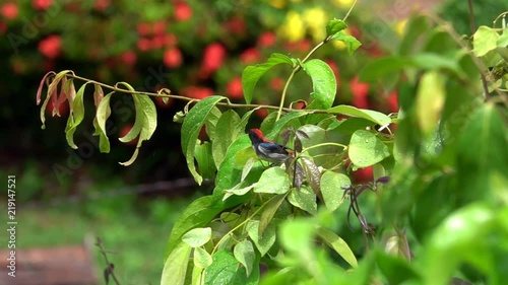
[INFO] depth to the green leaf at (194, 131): 243 cm
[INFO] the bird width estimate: 3 cm
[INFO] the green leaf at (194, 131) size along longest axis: 14 cm
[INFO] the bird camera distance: 226 cm
